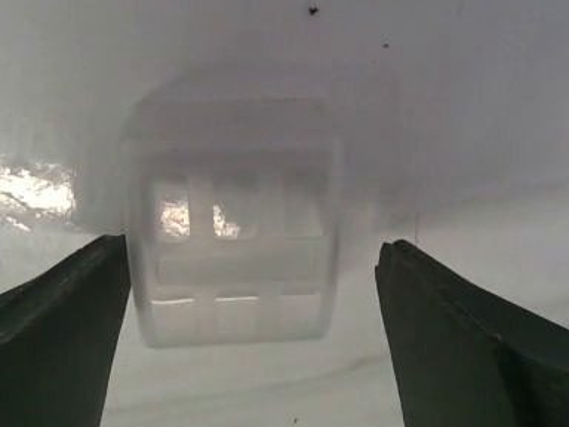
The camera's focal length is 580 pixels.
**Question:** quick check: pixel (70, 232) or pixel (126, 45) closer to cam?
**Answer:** pixel (126, 45)

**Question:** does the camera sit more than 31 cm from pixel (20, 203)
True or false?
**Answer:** false

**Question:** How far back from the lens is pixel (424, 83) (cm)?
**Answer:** 14.0 cm

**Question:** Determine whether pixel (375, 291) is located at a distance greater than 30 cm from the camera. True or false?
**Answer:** false

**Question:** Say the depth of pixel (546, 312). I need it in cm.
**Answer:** 18.4 cm

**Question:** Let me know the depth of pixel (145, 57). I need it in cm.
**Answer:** 12.9 cm

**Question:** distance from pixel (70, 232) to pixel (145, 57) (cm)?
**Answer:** 5.2 cm

